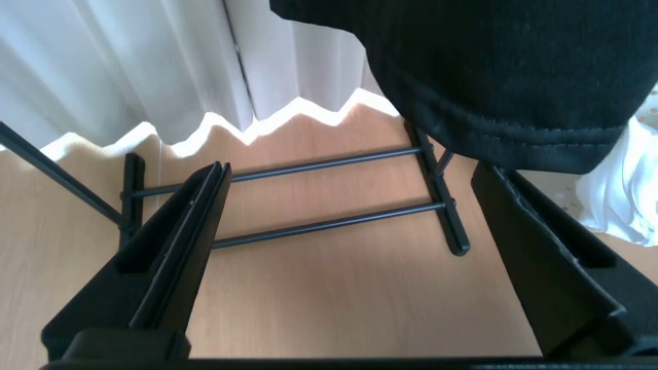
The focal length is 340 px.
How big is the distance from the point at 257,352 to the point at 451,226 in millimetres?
502

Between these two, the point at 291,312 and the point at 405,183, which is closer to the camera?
the point at 291,312

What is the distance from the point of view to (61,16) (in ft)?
2.068

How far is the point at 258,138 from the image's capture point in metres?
0.942

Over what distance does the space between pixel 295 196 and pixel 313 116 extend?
0.881 ft

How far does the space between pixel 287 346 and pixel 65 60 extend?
0.752m

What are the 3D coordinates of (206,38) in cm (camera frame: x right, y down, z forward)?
(-24.7, -29.9, 68.3)

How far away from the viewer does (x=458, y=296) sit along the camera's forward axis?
2.378ft

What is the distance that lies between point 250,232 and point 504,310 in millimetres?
584

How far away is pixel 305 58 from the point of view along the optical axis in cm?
82.2

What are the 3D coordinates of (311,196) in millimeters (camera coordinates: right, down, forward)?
(-40, 30, 841)

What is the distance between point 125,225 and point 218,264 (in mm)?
241

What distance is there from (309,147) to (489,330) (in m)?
0.603

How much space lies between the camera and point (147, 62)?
2.331 feet

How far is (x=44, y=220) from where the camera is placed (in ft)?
2.567

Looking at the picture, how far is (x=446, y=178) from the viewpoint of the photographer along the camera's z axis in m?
0.871

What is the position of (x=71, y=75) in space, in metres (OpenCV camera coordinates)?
(-0.563, -0.241, 0.733)

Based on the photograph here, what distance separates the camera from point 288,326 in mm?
680

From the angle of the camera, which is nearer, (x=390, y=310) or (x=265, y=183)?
(x=390, y=310)

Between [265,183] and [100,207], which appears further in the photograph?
[265,183]

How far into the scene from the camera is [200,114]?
897 millimetres
